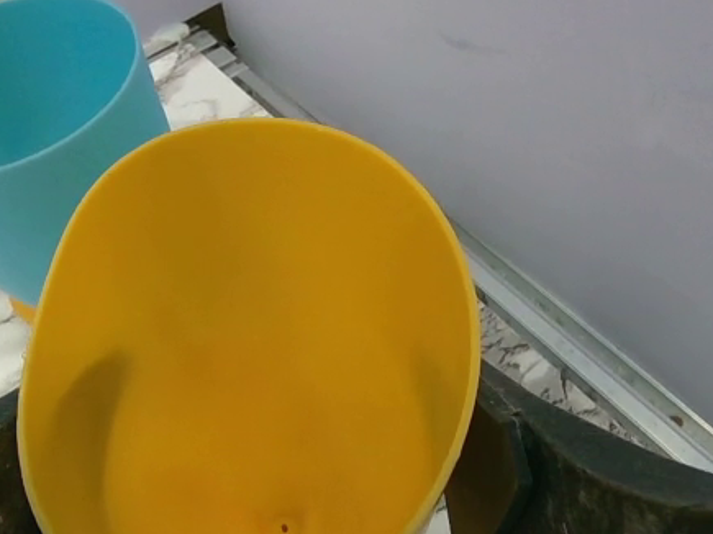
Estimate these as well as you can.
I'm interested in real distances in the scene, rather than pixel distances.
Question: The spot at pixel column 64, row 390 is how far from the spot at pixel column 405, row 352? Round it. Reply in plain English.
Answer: As the crow flies, the spot at pixel column 405, row 352 to the spot at pixel column 64, row 390 is 7 centimeters.

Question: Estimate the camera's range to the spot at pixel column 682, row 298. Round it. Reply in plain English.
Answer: The camera's distance to the spot at pixel column 682, row 298 comes out to 28 centimeters.

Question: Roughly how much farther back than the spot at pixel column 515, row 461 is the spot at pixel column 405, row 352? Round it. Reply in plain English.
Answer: From the viewpoint, the spot at pixel column 405, row 352 is farther than the spot at pixel column 515, row 461 by approximately 4 centimeters.

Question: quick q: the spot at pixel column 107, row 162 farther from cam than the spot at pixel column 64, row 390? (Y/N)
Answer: Y.

